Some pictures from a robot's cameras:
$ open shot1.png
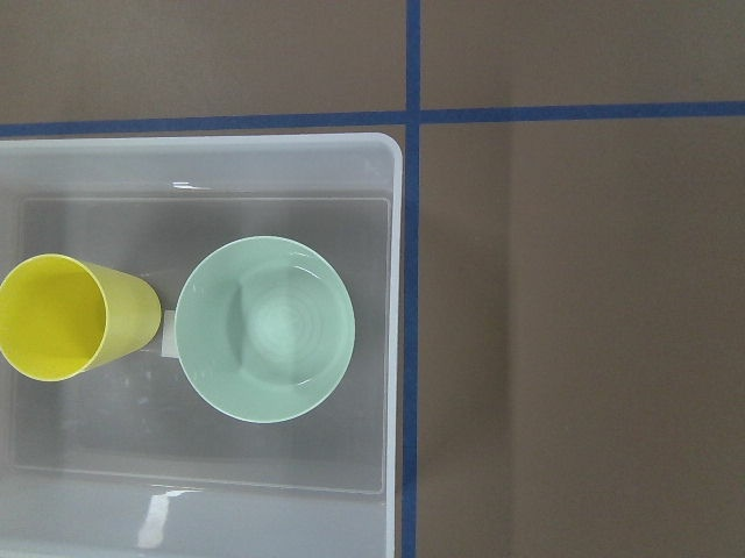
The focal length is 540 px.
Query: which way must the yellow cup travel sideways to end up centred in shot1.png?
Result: right
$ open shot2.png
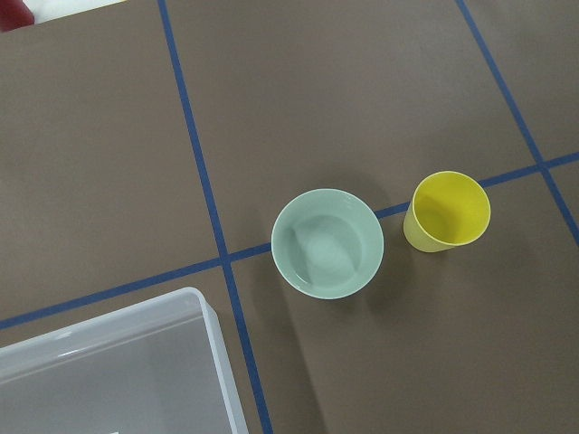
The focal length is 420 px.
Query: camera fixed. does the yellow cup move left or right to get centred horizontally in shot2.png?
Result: left
